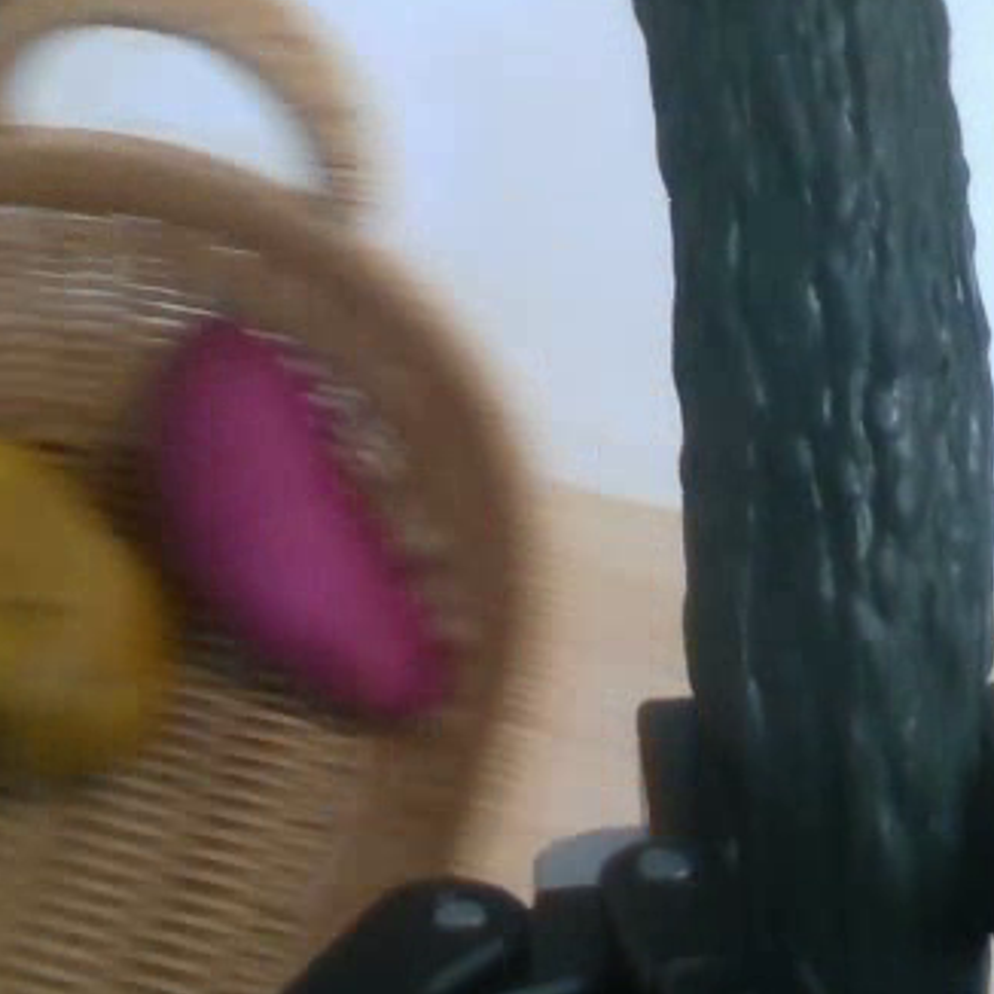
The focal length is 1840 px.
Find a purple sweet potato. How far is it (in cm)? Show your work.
Position in the image: (275, 541)
Edges: (176, 354), (369, 714)
Apparent size = sqrt((369 - 176)**2 + (714 - 354)**2) = 408 px
Actual size ~ 10.0 cm
Distance from the camera = focal length * actual size / apparent size = 1840 * 10.0 / 408 = 45.1 cm
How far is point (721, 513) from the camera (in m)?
0.161
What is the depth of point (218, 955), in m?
0.420
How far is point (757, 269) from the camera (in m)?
0.156
